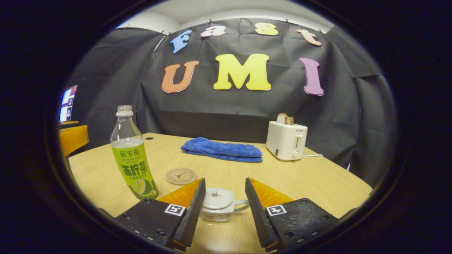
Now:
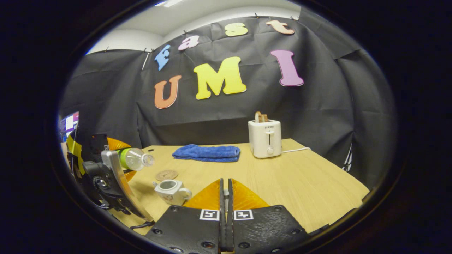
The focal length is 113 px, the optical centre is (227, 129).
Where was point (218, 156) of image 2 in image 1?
[240, 155]
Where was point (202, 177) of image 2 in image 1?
[232, 180]
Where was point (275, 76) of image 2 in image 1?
[301, 81]
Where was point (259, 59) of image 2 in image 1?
[286, 62]
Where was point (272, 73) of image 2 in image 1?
[298, 79]
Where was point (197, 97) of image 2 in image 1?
[215, 87]
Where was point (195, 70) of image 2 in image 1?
[217, 58]
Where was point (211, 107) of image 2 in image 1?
[229, 100]
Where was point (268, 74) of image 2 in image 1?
[294, 79]
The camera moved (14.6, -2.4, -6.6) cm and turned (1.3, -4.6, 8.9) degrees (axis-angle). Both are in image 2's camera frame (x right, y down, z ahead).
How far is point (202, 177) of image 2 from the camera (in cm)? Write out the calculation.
Match in image 1: (232, 180)
Lens distortion: too large to triangulate
Depth ≈ 34.7 cm
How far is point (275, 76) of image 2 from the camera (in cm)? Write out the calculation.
Match in image 1: (301, 81)
Lens distortion: too large to triangulate
Depth ≈ 57.5 cm
